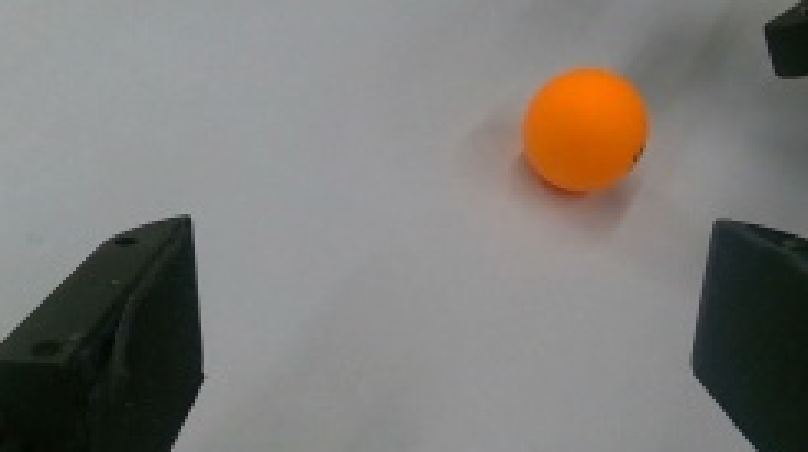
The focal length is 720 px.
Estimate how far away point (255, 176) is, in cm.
22.8
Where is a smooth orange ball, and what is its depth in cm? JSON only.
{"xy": [588, 113], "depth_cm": 22.2}
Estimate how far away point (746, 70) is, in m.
0.314
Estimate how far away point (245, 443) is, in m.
0.173
